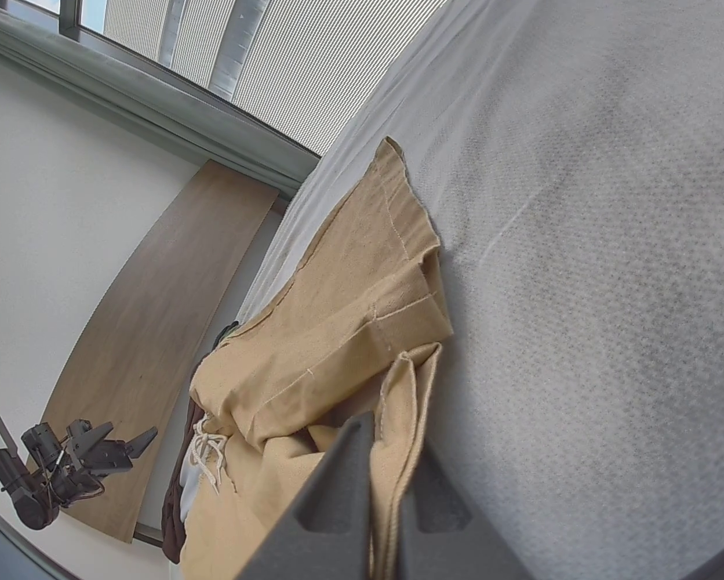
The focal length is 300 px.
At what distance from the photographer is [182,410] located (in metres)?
0.884

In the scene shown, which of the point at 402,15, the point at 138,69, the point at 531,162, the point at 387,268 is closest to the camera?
the point at 531,162

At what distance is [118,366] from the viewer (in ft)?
2.720

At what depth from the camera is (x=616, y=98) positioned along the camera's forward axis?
0.199ft

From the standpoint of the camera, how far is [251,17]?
85.0 cm

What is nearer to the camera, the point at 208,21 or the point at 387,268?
the point at 387,268

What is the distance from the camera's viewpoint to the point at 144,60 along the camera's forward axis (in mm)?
1005

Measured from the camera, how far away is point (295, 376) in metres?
0.116

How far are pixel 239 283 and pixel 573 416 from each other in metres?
1.248

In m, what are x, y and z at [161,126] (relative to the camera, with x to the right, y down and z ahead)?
(-0.952, -0.731, 1.128)

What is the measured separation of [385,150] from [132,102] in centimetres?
150.3

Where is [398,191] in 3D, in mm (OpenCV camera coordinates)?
(23, -63, 187)

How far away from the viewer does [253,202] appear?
1.325 metres

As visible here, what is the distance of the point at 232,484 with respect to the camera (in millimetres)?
251

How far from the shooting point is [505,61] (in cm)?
13.4

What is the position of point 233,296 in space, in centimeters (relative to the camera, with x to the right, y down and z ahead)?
(-50.7, 3.2, 114.3)

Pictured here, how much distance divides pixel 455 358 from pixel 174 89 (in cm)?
152.7

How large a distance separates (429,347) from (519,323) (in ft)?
0.089

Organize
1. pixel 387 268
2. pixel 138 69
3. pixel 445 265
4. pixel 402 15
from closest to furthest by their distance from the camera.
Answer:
pixel 445 265, pixel 387 268, pixel 402 15, pixel 138 69

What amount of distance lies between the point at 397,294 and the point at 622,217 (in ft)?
0.215

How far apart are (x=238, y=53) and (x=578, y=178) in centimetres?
143.6

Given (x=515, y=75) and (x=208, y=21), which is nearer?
(x=515, y=75)

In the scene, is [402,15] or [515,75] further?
[402,15]
